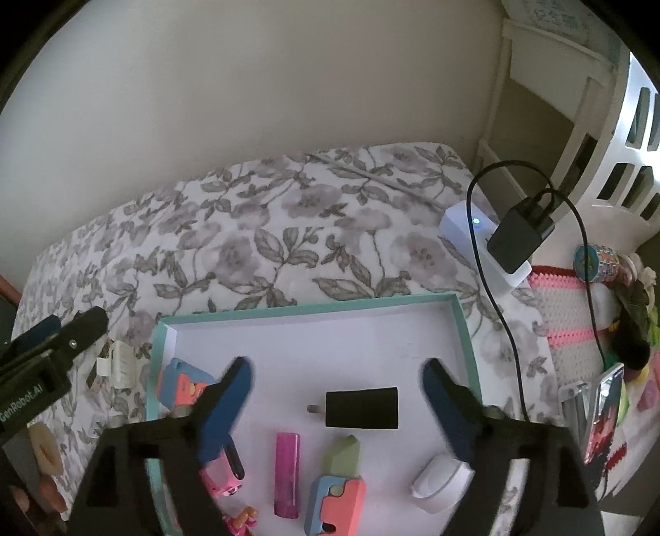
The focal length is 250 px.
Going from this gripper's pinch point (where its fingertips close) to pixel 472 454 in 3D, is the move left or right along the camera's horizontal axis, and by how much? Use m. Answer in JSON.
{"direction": "right", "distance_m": 0.039}

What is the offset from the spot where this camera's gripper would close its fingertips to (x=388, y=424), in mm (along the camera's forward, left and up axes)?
(24, -35, -54)

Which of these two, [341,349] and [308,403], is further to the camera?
[341,349]

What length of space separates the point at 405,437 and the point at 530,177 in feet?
1.710

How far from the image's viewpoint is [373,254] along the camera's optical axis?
266 mm

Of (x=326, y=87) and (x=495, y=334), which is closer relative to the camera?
(x=495, y=334)

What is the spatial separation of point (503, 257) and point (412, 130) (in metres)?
0.311

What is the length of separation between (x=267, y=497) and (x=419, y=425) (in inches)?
5.80

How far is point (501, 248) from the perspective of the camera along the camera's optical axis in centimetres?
20.6

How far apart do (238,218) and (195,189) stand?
5.50 inches

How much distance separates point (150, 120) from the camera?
0.285 metres

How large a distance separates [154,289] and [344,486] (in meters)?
0.304

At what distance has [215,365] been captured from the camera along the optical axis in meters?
0.219

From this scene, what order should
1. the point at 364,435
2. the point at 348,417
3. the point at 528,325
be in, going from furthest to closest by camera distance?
the point at 528,325
the point at 364,435
the point at 348,417

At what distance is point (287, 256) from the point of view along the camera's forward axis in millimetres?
274

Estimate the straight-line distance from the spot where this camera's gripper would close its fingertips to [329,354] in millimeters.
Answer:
92

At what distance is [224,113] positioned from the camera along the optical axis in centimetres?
32.0

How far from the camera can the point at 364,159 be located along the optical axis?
1.147 feet

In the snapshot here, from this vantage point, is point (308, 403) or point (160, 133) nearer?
point (308, 403)

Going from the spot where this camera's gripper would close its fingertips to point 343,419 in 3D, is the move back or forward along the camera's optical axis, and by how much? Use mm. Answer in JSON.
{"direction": "forward", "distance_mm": 31}

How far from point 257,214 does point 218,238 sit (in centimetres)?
5.9

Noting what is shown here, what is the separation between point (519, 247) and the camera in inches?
7.24

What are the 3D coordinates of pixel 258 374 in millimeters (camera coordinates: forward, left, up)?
(214, 69, -76)

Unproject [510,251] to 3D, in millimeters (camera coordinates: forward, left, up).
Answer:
(197, -166, 38)

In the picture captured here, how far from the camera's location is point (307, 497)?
160 mm

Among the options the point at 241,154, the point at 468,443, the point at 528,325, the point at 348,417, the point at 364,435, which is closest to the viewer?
the point at 468,443

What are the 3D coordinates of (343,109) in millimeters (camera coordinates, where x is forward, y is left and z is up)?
(345, -14, 302)
